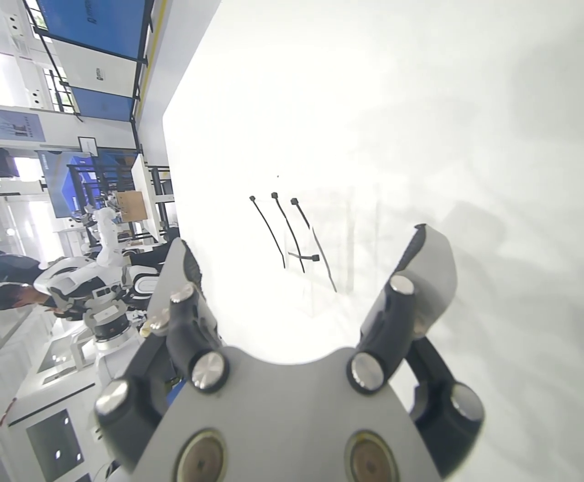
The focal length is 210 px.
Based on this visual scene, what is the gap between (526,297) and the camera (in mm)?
99

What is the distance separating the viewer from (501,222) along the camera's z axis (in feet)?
0.333

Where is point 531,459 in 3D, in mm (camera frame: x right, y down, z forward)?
(120, 126, 106)

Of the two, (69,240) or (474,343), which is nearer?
(474,343)

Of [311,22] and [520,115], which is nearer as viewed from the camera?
[520,115]

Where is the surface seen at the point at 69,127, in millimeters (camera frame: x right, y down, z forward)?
(-3955, -1630, 3354)

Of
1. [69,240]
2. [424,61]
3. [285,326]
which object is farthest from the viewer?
[69,240]

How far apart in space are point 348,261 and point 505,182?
113 millimetres

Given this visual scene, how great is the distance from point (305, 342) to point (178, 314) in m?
0.217

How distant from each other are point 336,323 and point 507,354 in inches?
5.03

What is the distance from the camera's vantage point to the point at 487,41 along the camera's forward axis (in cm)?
9.4

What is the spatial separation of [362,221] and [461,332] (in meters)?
0.092

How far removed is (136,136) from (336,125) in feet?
17.818

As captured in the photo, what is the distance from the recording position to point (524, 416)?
10.6cm

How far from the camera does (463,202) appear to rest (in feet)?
0.365

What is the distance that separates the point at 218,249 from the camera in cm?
44.0

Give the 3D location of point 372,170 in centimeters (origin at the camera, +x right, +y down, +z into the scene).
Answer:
(4.7, -4.0, 14.7)

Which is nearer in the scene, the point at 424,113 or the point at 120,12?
the point at 424,113

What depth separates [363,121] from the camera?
14.5 centimetres

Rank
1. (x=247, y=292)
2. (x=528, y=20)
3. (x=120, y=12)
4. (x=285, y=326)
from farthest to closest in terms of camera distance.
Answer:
(x=120, y=12) > (x=247, y=292) > (x=285, y=326) > (x=528, y=20)

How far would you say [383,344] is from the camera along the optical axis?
0.065m

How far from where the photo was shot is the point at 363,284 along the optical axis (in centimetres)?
17.1
